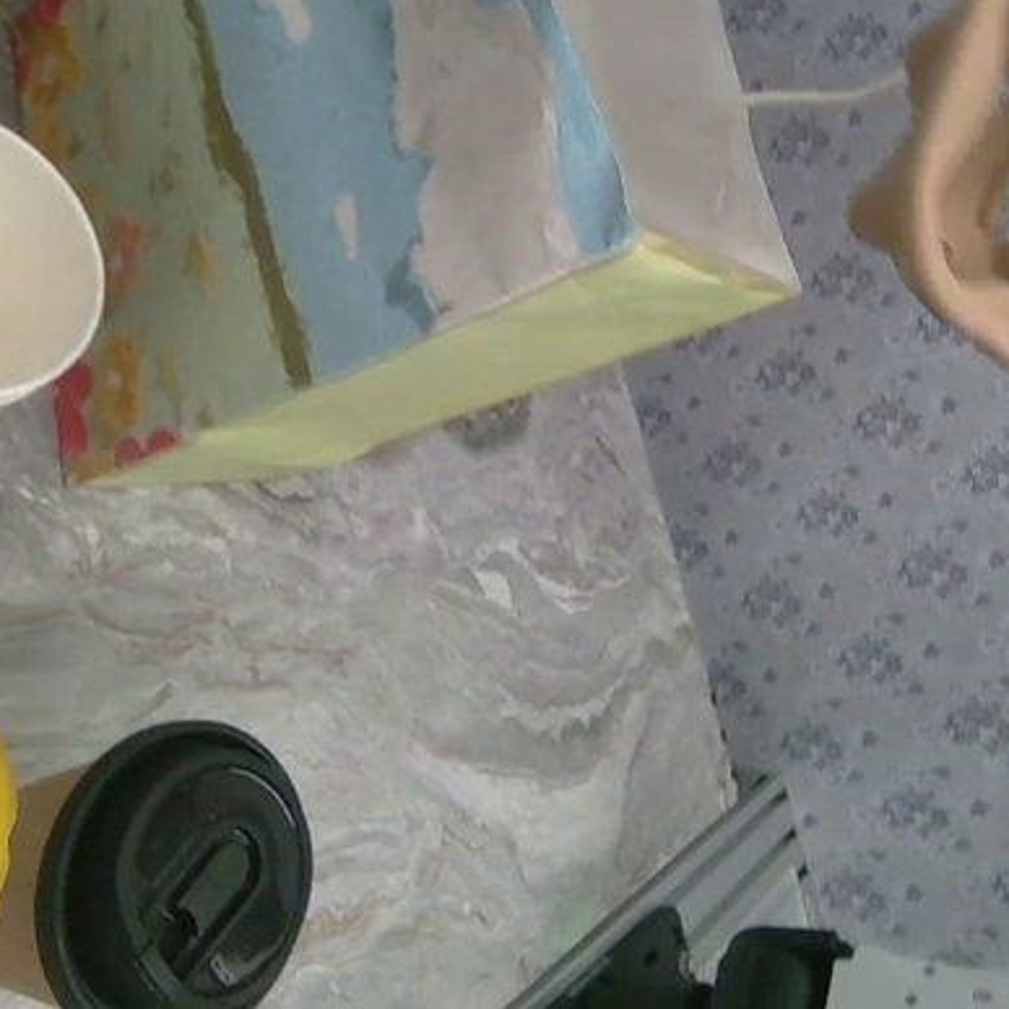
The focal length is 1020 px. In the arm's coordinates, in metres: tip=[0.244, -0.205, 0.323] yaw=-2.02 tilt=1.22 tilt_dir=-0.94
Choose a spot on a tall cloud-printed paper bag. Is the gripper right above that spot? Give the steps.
Tall cloud-printed paper bag: pixel (399, 191)
Where the gripper would land: left of the image
Error right in the image ≈ 0.080 m
Error up in the image ≈ 0.183 m
Image right, in the arm's axes = (cos(yaw), sin(yaw)) = (cos(-2.02), sin(-2.02)) = (-0.434, -0.901)
Image up, in the arm's axes = (-sin(yaw), cos(yaw)) = (0.901, -0.434)
Move = error right · image right + error up · image up = 0.080 · (-0.434, -0.901) + 0.183 · (0.901, -0.434) = (0.130, -0.152) m
Goal = tip + move = (0.244, -0.205) + (0.130, -0.152) = (0.374, -0.357) m
Distance to move = √(0.130² + (-0.152)²) = 0.200 m
Lined up (within 0.02 m)? 0.200 ≥ 0.02, so no
